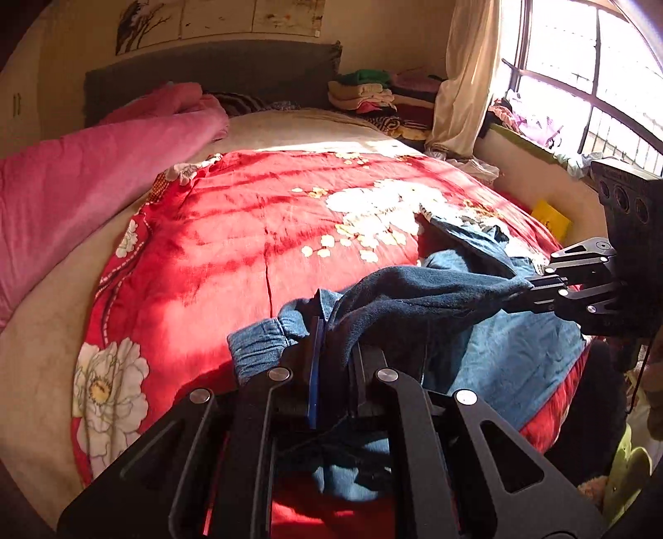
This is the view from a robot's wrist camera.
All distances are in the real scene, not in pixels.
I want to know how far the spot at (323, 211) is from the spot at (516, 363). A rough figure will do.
Close to 13 inches.

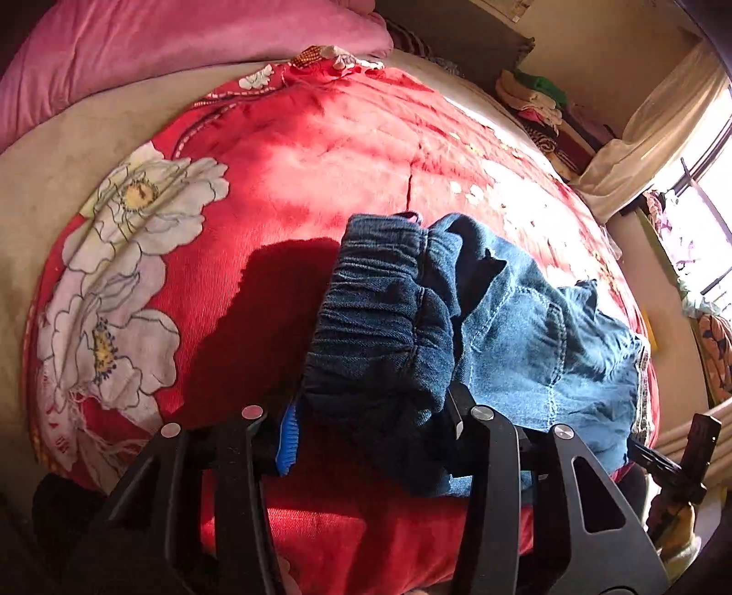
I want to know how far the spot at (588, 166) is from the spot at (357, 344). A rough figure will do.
Close to 84 inches.

